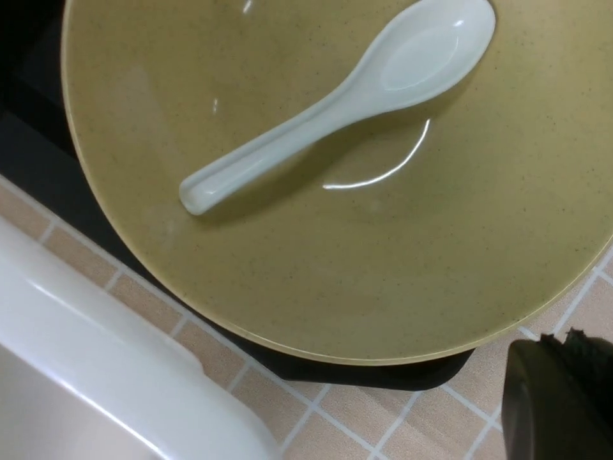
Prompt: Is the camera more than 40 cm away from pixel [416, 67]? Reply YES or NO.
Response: NO.

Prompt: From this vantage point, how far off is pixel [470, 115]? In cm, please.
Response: I'd say 27.6 cm.

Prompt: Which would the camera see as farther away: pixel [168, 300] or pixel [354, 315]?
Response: I think pixel [168, 300].

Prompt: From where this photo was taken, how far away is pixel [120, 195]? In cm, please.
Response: Somewhere near 21.9 cm.

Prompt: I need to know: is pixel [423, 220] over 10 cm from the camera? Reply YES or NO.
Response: YES.

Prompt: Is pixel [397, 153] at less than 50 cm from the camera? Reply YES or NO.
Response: YES.

